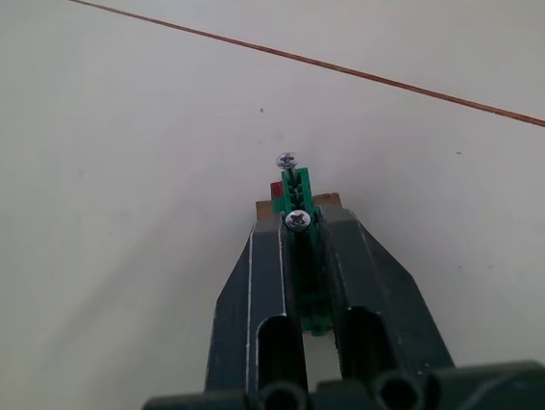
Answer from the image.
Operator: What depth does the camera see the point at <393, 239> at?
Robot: 11.0 centimeters
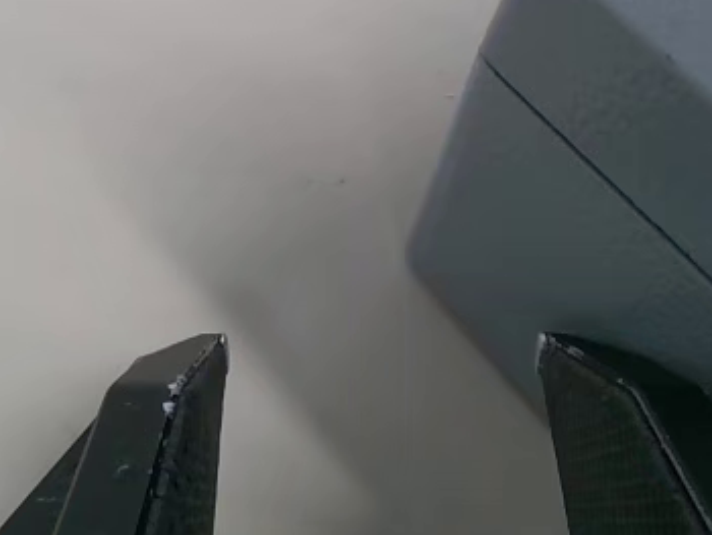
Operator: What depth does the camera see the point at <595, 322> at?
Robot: 9.8 centimeters
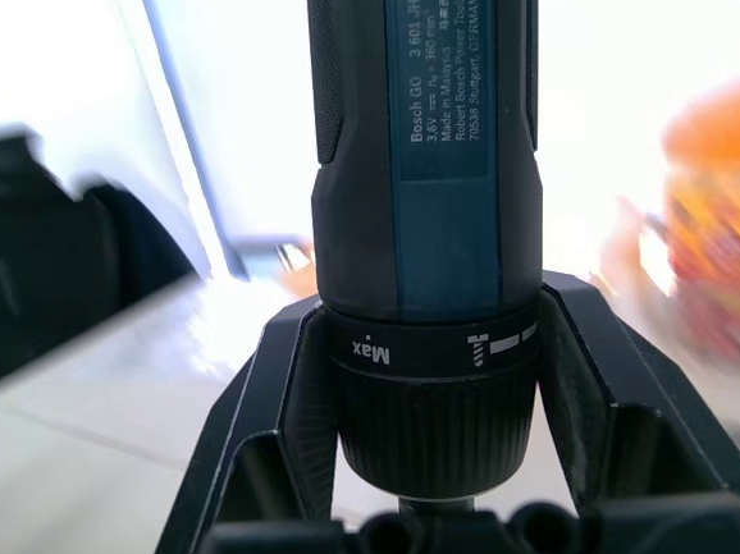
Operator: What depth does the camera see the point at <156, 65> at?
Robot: 104.0 centimeters
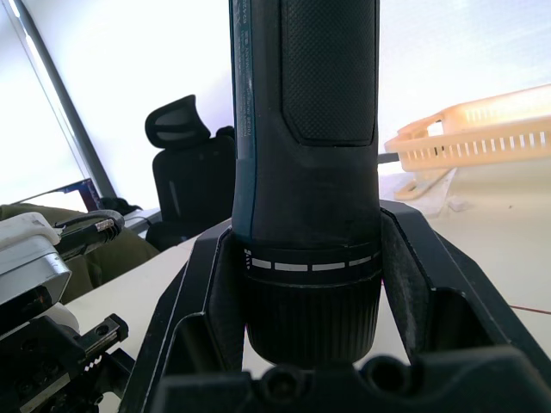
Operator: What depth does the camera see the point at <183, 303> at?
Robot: 6.3 centimeters
